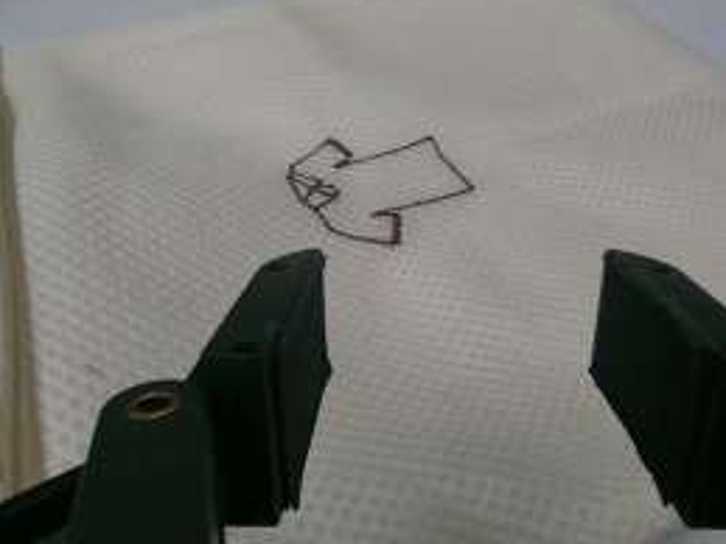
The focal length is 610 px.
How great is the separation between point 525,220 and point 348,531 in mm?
122

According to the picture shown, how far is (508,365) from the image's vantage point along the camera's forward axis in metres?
0.172

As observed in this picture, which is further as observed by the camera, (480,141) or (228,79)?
(228,79)

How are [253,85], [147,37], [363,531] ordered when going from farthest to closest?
[147,37]
[253,85]
[363,531]

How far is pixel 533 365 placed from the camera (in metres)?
0.172

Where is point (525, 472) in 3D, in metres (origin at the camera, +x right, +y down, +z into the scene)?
(0.041, 0.050, 0.149)

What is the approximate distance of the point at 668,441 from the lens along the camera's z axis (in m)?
0.078

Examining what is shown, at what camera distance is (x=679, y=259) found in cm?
19.9

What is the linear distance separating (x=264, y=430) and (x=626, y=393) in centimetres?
5.5

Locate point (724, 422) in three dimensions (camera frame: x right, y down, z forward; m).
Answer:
(0.044, 0.018, 0.070)

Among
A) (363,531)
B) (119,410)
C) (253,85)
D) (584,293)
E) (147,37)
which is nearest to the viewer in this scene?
(119,410)

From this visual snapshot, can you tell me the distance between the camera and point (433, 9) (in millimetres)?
314

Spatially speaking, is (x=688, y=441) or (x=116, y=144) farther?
(x=116, y=144)

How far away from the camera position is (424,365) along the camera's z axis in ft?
0.568

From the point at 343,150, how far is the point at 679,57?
0.174 metres

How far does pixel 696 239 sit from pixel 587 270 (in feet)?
0.151

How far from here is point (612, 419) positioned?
160 mm

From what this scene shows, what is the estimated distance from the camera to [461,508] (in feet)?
0.465

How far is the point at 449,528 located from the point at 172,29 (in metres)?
0.264

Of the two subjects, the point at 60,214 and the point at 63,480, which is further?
the point at 60,214

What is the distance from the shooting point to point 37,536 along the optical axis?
2.66 inches

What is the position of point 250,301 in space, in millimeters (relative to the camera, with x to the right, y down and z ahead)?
(-16, 4, 89)

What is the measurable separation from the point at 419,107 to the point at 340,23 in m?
0.080
